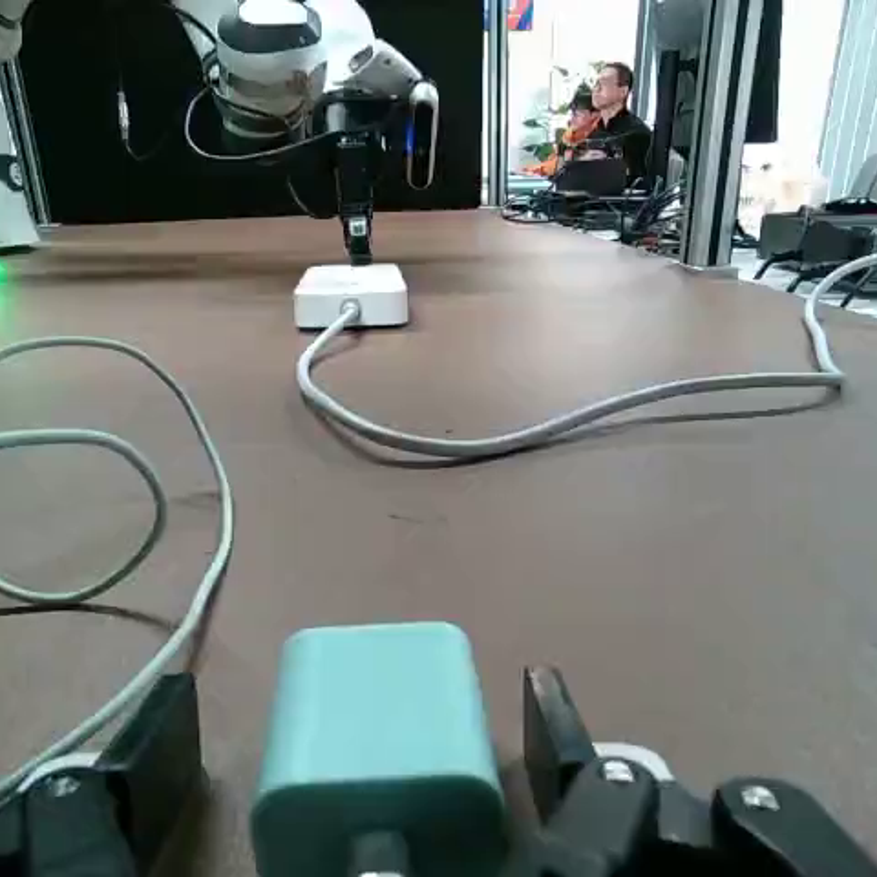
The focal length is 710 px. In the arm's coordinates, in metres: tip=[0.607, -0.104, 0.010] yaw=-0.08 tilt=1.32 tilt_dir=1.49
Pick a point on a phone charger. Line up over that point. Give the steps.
Phone charger: pixel (380, 729)
Where the gripper would land: (365, 689)
Gap right in the picture ~ 0.004 m
Gap up in the picture ~ -0.030 m
Picture right, in the arm's axes = (cos(yaw), sin(yaw)) = (cos(-0.08), sin(-0.08)) = (0.997, -0.080)
Picture up, in the arm's axes = (-sin(yaw), cos(yaw)) = (0.080, 0.997)
Move = gap right * picture right + gap up * picture up = 0.004 * (0.997, -0.080) + (-0.030) * (0.080, 0.997) = (0.002, -0.030) m
Goal = tip + move = (0.607, -0.104) + (0.002, -0.030) = (0.609, -0.134) m
Distance to move = sqrt(0.002**2 + (-0.030)**2) = 0.030 m
Lined up before moving (within 0.02 m)? 0.030 >= 0.02, so no
